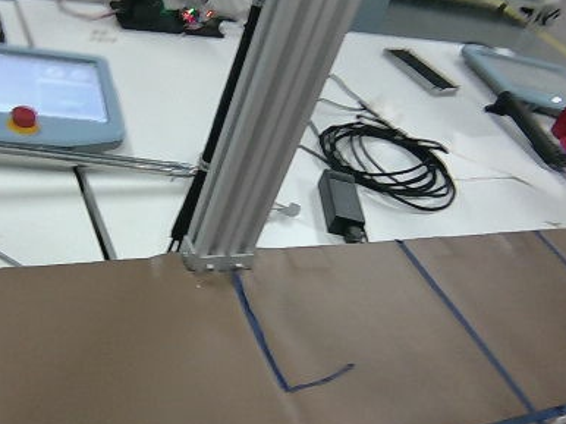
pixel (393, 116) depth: 1221 mm.
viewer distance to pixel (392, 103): 1265 mm.
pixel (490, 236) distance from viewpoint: 881 mm.
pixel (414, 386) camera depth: 638 mm.
